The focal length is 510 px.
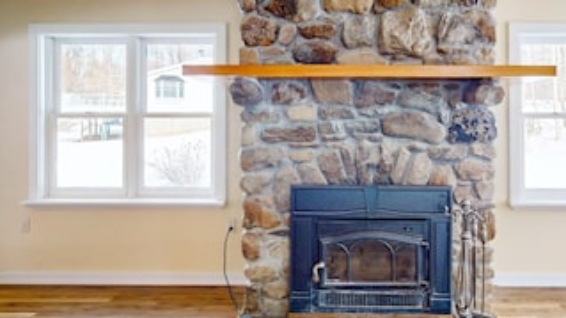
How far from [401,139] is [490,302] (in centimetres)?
109

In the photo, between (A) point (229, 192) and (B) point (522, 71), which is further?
(A) point (229, 192)

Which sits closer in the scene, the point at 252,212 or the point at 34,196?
the point at 252,212

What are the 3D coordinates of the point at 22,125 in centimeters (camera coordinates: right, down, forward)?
(-198, -28, 427)

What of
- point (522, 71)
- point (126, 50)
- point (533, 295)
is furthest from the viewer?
point (126, 50)

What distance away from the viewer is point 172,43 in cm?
416

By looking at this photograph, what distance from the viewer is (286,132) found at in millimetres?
3041

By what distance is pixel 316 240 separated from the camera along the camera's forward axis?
3.04m

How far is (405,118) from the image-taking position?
9.56ft

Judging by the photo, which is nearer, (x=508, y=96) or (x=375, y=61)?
(x=375, y=61)

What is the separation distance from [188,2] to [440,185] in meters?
2.39

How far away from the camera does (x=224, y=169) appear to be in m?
4.02

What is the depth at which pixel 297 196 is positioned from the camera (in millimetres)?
3039

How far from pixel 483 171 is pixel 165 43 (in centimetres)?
266

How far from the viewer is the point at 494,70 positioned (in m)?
2.56

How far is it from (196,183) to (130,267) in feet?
2.60

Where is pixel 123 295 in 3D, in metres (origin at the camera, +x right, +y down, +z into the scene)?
(-1.11, 0.96, 3.94)

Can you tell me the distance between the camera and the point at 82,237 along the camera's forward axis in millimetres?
4249

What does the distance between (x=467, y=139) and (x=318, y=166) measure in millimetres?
895

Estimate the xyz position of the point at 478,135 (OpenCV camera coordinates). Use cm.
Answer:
(116, -14, 286)

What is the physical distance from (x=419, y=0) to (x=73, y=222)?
3107 mm

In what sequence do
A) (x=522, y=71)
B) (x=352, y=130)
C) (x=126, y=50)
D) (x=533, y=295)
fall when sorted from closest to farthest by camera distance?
(x=522, y=71)
(x=352, y=130)
(x=533, y=295)
(x=126, y=50)

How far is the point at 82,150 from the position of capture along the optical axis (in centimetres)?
432
